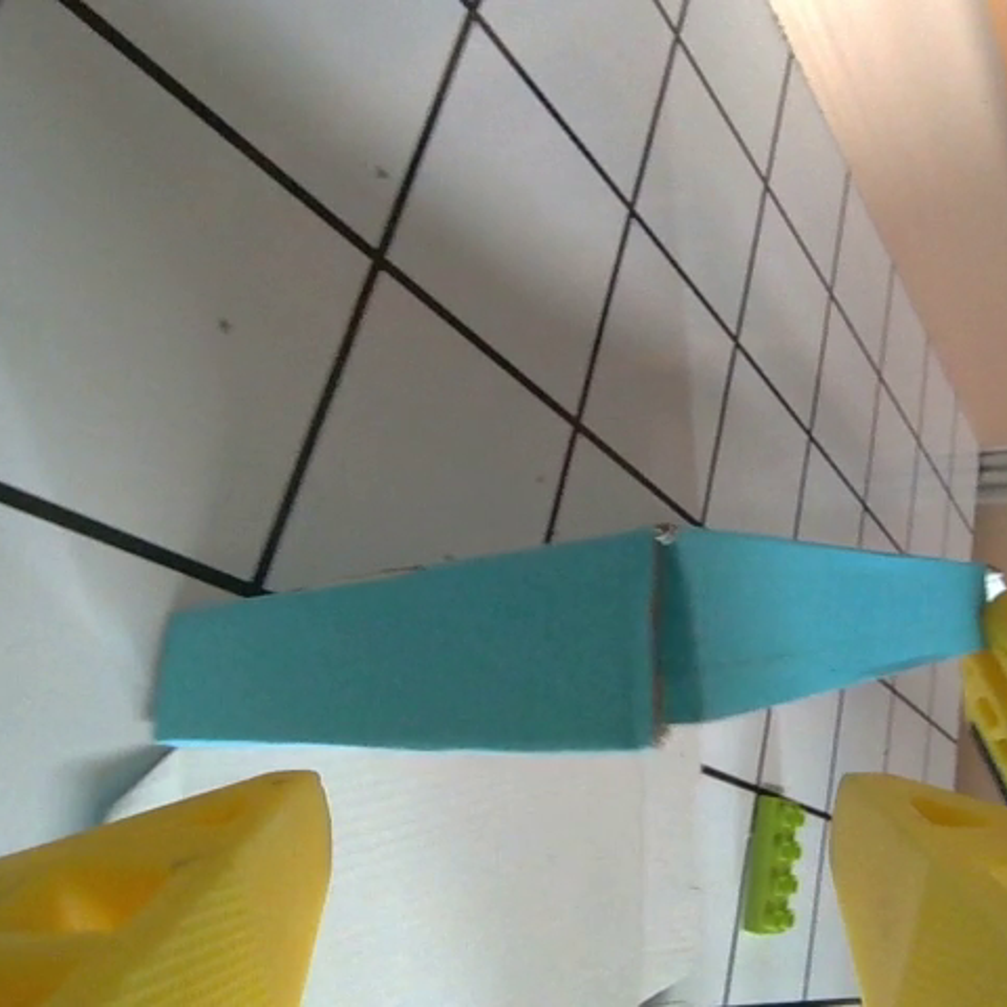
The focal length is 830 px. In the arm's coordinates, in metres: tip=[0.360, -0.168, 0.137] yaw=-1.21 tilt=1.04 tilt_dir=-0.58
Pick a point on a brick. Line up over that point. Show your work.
Brick: pixel (775, 865)
Where the gripper would land: (72, 702)
Offset right in the picture ≈ 0.321 m
Offset up in the picture ≈ -0.118 m
Picture right, in the arm's axes = (cos(yaw), sin(yaw)) = (cos(-1.21), sin(-1.21)) = (0.353, -0.936)
Picture up, in the arm's axes = (-sin(yaw), cos(yaw)) = (0.936, 0.353)
Move = offset right · picture right + offset up · picture up = 0.321 · (0.353, -0.936) + (-0.118) · (0.936, 0.353) = (0.003, -0.342) m
Target = tip + move = (0.360, -0.168) + (0.003, -0.342) = (0.363, -0.510) m
Distance to move = √(0.003² + (-0.342)²) = 0.342 m
Already lined up (within 0.02 m)? 0.342 ≥ 0.02, so no
